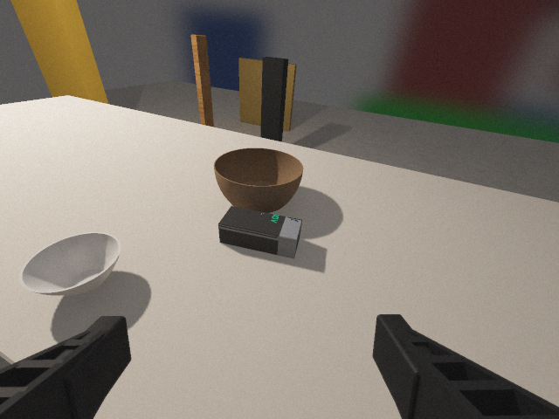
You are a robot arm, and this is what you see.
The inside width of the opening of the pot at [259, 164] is 0.140 metres.
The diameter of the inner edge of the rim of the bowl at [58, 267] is 0.077 metres.
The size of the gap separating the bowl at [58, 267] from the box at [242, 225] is 0.106 metres.
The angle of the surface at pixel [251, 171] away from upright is 25 degrees.
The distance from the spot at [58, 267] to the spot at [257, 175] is 0.313 metres.
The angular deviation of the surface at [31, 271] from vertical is 27 degrees.
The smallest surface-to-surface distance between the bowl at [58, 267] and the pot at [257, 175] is 0.148 metres.
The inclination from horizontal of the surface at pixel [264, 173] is 63 degrees.
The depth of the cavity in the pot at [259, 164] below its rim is 0.059 metres.
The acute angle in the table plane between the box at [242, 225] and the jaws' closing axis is 14 degrees.
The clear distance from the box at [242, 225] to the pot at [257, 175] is 0.018 metres.
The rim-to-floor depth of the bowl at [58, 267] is 0.034 metres.
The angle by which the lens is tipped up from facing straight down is 55 degrees.
